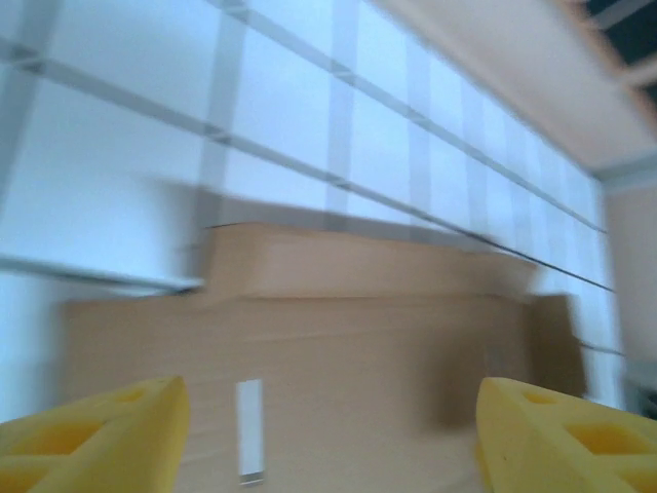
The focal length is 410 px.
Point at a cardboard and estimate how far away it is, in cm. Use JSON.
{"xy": [359, 359], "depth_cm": 29.4}
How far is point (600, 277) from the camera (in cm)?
63.5
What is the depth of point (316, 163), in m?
0.303
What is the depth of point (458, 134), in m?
0.440
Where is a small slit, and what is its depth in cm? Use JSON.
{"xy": [249, 431], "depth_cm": 23.3}
